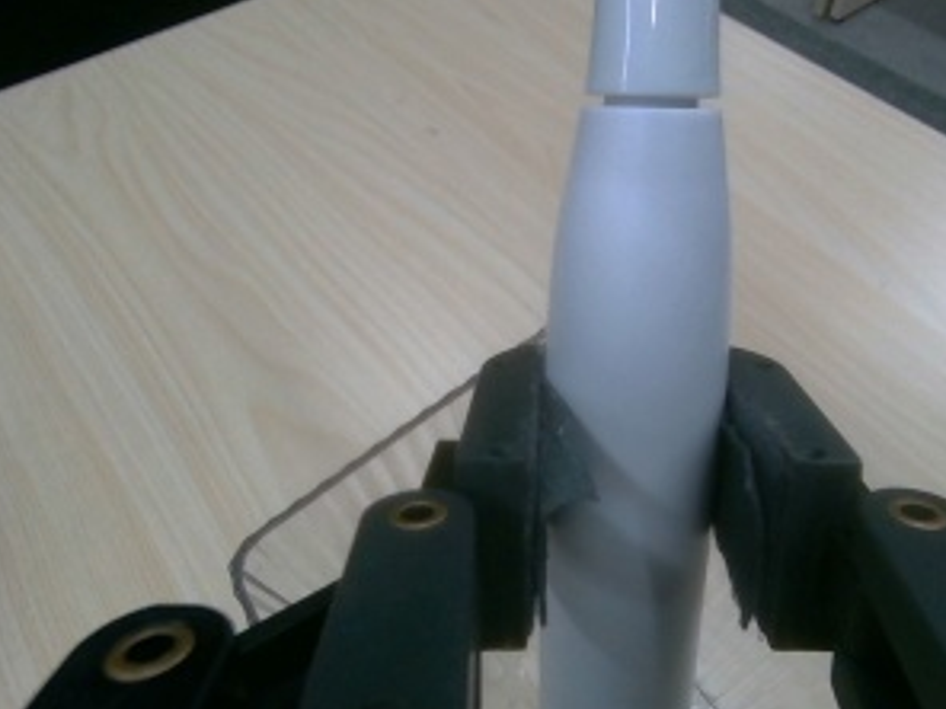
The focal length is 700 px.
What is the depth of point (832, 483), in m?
0.07
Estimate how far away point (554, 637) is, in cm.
9.9
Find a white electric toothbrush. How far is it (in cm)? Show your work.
Position in the image: (634, 349)
Opposite edges: (547, 352), (726, 356)
Apparent span = sqrt((726 - 547)^2 + (356 - 352)^2) = 179 px
True span: about 2.3 cm
Depth = focal length * true span / apparent span = 700 * 2.3 / 179 = 9.0 cm
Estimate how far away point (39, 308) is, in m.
0.30
